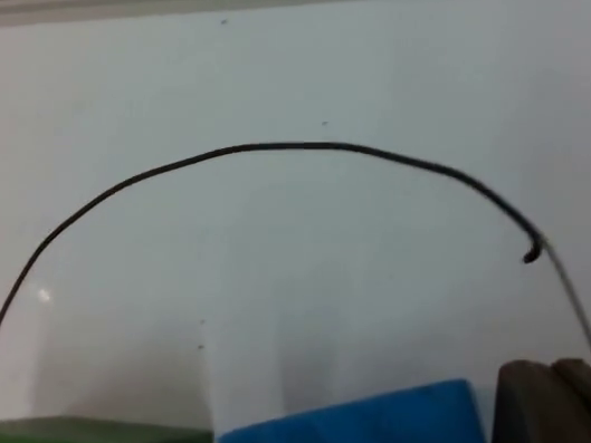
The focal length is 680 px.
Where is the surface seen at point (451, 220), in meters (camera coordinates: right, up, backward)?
(0.044, 0.000, -0.194)

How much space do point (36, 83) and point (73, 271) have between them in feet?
0.242

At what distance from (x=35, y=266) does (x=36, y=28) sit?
91 millimetres

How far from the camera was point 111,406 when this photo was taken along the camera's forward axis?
207 mm

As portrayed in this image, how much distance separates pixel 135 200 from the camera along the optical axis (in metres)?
0.223

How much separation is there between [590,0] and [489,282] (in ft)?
0.289

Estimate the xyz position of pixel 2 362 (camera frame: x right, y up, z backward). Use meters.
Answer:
(-0.095, -0.046, -0.221)

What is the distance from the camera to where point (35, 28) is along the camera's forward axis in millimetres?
254

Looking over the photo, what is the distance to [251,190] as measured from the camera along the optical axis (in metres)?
0.213

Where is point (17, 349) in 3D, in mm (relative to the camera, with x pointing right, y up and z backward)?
(-90, -42, -221)

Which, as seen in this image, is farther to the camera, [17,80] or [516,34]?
[17,80]

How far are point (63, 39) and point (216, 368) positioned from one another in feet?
0.441

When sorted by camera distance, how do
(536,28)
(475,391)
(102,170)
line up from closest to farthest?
(475,391) → (536,28) → (102,170)

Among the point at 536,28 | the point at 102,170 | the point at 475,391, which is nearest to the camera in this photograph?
the point at 475,391

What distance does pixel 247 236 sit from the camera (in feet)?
0.688

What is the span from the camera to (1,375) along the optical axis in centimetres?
22.0

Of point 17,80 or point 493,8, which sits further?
point 17,80

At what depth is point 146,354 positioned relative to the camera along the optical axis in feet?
0.683

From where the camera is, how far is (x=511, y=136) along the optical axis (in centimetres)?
19.6

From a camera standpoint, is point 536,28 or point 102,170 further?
point 102,170

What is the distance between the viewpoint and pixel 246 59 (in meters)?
0.226

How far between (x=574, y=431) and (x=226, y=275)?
0.426ft

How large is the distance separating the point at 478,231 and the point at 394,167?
0.101 ft
